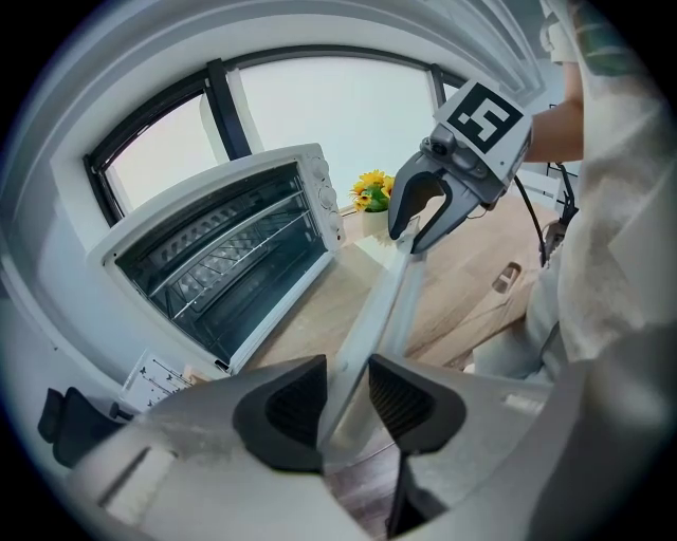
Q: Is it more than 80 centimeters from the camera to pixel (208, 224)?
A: No
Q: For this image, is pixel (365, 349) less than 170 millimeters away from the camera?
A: Yes
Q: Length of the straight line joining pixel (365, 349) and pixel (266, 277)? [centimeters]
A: 41.0 centimeters
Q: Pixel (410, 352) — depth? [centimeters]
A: 19.0 centimeters
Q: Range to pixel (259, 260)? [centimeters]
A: 47.6 centimeters
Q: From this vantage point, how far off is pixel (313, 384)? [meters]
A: 0.078 meters
